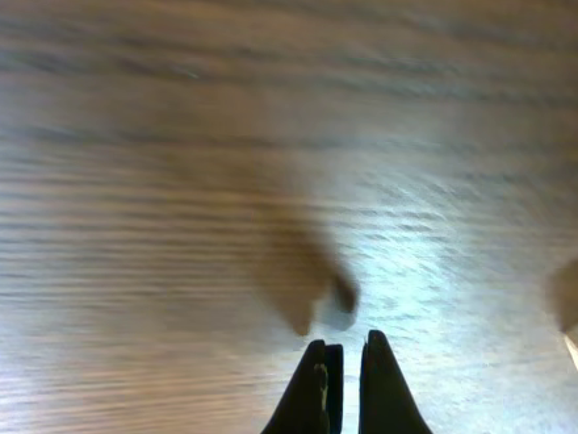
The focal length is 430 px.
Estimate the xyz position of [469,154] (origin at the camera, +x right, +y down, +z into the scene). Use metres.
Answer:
(0.035, -0.012, 0.079)

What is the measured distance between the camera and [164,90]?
6.4cm

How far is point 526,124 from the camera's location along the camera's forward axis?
0.08 meters

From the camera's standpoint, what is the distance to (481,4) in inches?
2.52

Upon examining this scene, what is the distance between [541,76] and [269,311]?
7.1cm

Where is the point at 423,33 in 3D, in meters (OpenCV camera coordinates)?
(0.021, -0.029, 0.065)

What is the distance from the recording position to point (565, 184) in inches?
3.45

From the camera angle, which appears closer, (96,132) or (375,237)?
(96,132)

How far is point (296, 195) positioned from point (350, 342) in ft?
0.15

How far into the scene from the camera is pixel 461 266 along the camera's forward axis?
9.6cm

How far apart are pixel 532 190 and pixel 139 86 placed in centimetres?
7.8

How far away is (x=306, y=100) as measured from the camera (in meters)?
0.07

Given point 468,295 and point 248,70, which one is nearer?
point 248,70

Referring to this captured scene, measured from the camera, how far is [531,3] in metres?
0.07

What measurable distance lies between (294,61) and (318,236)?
0.03 meters

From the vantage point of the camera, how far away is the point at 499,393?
13.3cm

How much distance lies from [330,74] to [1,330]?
75 mm

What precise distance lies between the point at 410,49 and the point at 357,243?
0.04 m

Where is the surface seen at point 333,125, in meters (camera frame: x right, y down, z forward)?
(0.008, -0.015, 0.071)

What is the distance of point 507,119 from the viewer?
76 mm
